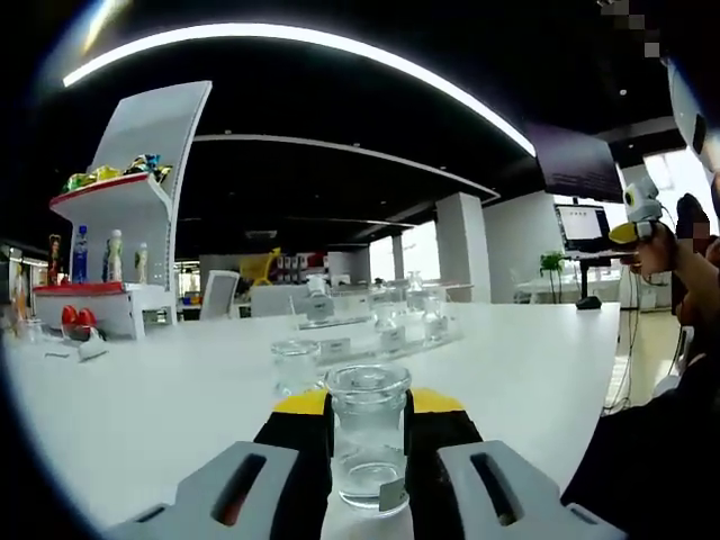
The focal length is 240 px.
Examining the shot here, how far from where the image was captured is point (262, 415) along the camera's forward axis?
20.1 centimetres

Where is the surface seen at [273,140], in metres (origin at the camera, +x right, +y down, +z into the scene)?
(-1.171, -1.684, 2.472)

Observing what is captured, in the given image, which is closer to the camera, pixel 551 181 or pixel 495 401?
pixel 495 401

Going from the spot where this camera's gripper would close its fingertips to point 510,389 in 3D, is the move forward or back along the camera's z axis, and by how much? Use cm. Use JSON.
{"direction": "forward", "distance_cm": 8.9}

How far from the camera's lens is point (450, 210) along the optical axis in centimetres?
455.6

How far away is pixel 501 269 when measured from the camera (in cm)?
483.6

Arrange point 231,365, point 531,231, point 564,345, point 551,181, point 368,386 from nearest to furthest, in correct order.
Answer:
point 368,386 → point 564,345 → point 231,365 → point 551,181 → point 531,231

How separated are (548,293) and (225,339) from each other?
8.600ft

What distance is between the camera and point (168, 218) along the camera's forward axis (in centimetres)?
73.4

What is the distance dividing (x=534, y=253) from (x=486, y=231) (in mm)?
1391

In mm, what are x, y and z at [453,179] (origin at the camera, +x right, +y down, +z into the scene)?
(1594, -1759, 3949)

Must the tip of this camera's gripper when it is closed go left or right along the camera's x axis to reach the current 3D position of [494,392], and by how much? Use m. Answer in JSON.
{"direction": "right", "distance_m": 0.146}

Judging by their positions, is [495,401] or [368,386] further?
[495,401]

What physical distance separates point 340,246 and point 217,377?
5967 millimetres

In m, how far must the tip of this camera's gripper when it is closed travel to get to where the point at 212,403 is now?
0.23

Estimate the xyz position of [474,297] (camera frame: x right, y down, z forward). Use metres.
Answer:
(2.010, 0.430, 4.169)

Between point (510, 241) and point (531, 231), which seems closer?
point (531, 231)

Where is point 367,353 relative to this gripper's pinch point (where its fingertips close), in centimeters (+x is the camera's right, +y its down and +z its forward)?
(0.2, 8.1, 25.7)

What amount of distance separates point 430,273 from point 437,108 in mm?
3819

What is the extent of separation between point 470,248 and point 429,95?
9.774 ft

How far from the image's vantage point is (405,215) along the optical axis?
576.0 cm

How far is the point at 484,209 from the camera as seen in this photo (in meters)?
5.18

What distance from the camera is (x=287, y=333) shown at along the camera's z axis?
2.225 ft

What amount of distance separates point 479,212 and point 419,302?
4795 millimetres

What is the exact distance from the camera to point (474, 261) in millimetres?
4262

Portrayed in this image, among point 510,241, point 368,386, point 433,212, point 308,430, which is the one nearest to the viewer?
point 308,430

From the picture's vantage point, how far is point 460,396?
22.7 cm
